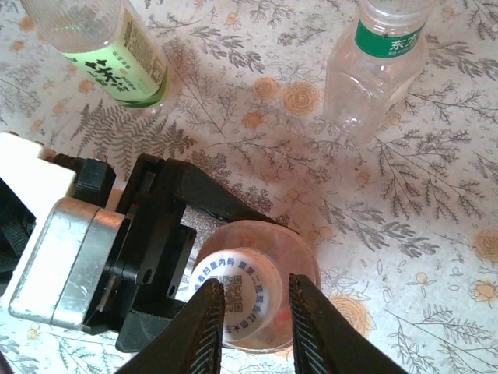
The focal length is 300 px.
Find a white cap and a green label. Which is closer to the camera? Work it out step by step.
White cap: pixel (250, 276), depth: about 10.1 cm
Green label: pixel (377, 46), depth: about 18.3 cm
Compare the depths: 10.1 < 18.3
Closer: white cap
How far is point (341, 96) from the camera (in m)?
0.239
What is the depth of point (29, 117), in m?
0.378
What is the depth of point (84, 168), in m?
0.113
